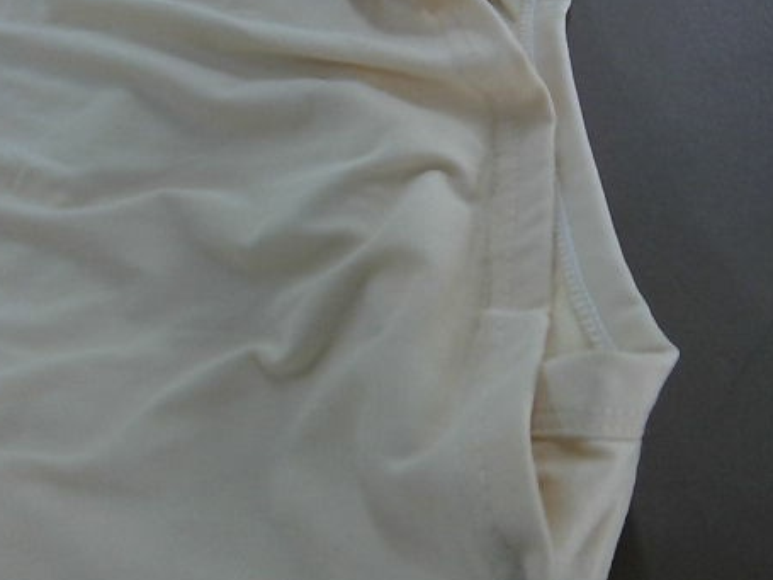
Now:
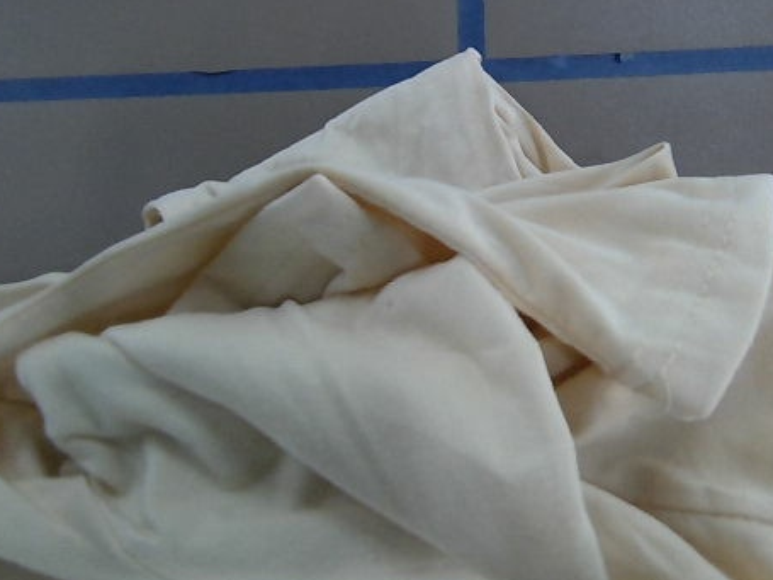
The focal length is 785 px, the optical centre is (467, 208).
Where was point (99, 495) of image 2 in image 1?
out of view
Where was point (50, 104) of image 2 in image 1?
out of view
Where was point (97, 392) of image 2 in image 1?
out of view
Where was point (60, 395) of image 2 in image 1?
out of view
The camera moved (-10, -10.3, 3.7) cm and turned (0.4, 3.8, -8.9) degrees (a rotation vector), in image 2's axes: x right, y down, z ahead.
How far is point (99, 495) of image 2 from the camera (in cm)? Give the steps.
In image 1: out of view, so can't triangulate
Depth ≈ 17.7 cm
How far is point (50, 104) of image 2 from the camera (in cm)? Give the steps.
In image 1: out of view, so can't triangulate
Depth ≈ 29.1 cm
